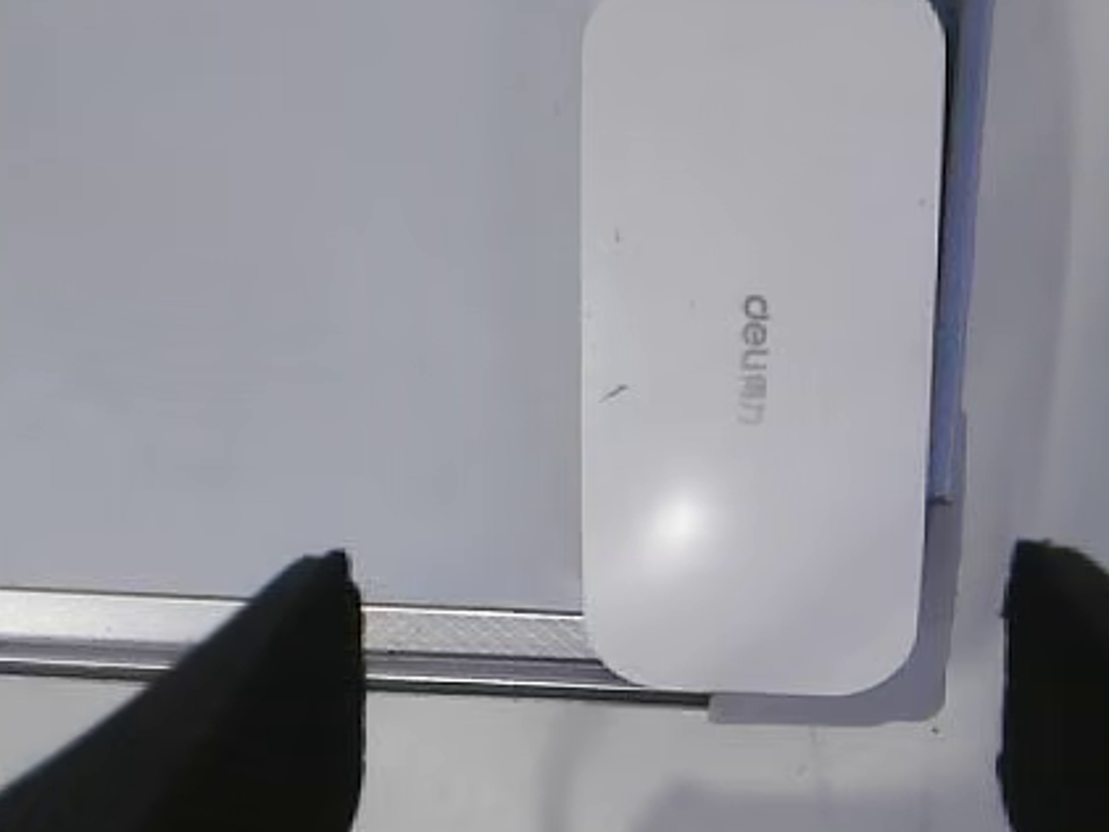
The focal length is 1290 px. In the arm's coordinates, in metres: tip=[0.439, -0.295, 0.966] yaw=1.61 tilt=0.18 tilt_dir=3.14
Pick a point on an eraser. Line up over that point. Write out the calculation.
Eraser: pixel (757, 330)
Going straight down, the gripper lands at: (659, 360)
Gap right in the picture ≈ 0.016 m
Gap up in the picture ≈ 0.005 m
Picture right, in the arm's axes = (cos(yaw), sin(yaw)) = (cos(1.61), sin(1.61)) = (-0.039, 0.999)
Picture up, in the arm's axes = (-sin(yaw), cos(yaw)) = (-0.999, -0.039)
Move = gap right * picture right + gap up * picture up = 0.016 * (-0.039, 0.999) + 0.005 * (-0.999, -0.039) = (-0.006, 0.016) m
New position = tip + move = (0.439, -0.295) + (-0.006, 0.016) = (0.433, -0.279) m
Length of the move = sqrt((-0.006)^2 + 0.016^2) = 0.017 m
Already lined up (within 0.02 m)? 0.017 < 0.02, so yes
